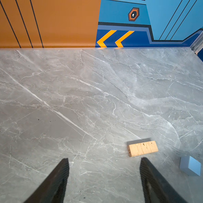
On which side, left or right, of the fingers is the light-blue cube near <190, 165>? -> Right
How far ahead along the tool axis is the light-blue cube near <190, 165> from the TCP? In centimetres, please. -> 11.1 centimetres
